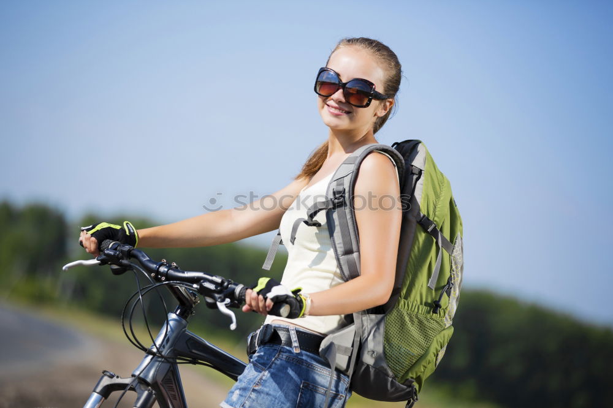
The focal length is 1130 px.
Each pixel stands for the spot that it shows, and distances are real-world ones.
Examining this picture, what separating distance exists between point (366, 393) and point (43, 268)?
107 feet

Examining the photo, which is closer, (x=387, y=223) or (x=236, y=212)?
(x=387, y=223)

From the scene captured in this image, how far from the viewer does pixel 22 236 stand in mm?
36875

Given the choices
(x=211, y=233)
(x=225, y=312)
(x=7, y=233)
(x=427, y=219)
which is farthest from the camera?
(x=7, y=233)

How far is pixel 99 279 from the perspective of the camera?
3234 cm

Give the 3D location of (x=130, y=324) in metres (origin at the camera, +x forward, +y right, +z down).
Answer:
(4.68, -0.73, 0.50)

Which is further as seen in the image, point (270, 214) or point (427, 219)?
point (270, 214)

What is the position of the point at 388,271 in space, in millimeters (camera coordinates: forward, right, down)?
(4145, 303, 249)

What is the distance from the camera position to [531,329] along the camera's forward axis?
23.9m

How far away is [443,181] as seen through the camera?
4895mm

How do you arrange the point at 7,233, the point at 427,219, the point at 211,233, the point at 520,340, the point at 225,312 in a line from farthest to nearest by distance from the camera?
1. the point at 7,233
2. the point at 520,340
3. the point at 211,233
4. the point at 427,219
5. the point at 225,312

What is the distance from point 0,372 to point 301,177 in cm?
896

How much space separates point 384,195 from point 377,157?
0.19 metres

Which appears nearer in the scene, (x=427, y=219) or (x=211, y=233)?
(x=427, y=219)

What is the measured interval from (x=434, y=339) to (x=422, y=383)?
193mm

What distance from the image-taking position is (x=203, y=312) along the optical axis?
2683 cm

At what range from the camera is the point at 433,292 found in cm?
468

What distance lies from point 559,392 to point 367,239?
67.1 ft

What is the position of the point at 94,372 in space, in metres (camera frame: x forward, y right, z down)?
(15.79, -2.98, 2.37)

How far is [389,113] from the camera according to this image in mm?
5453

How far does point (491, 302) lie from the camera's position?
24.4m

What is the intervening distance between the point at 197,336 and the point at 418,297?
46.7 inches

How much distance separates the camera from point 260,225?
593cm
